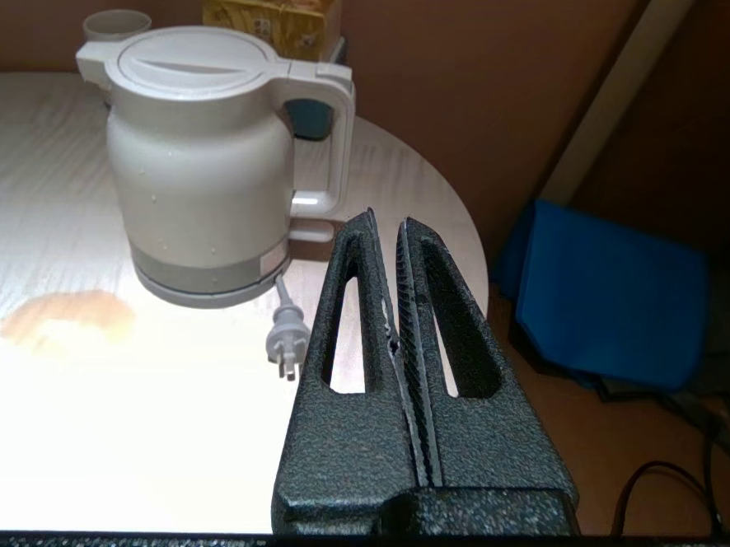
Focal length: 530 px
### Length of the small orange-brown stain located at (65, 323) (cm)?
I'd guess 10.1cm.

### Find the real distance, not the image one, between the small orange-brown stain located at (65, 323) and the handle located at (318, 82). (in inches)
roughly 10.9in

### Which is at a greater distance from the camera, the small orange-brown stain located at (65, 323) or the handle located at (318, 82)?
The small orange-brown stain is more distant.

